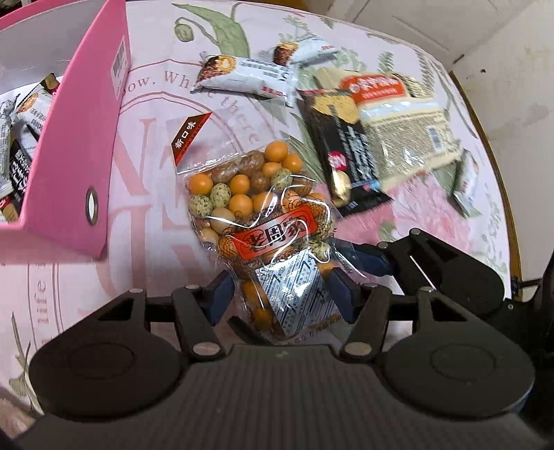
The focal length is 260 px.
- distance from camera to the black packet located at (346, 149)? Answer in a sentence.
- In camera coordinates, the black packet located at (346, 149) has a depth of 22.7 centimeters.
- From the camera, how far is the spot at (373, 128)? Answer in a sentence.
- The z-distance from the camera to the spot at (373, 128) is 24.3 centimeters.
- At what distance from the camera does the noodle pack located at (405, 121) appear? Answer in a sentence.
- The noodle pack located at (405, 121) lies at roughly 24.8 centimeters from the camera.
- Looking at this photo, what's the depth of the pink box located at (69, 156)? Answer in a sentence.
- The pink box located at (69, 156) sits 9.9 centimeters from the camera.
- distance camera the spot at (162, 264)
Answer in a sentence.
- In camera coordinates, the spot at (162, 264) has a depth of 17.4 centimeters.
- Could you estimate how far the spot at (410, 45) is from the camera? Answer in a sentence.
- The z-distance from the camera to the spot at (410, 45) is 42.0 centimeters.
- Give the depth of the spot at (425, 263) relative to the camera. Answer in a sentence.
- The z-distance from the camera to the spot at (425, 263) is 14.3 centimeters.
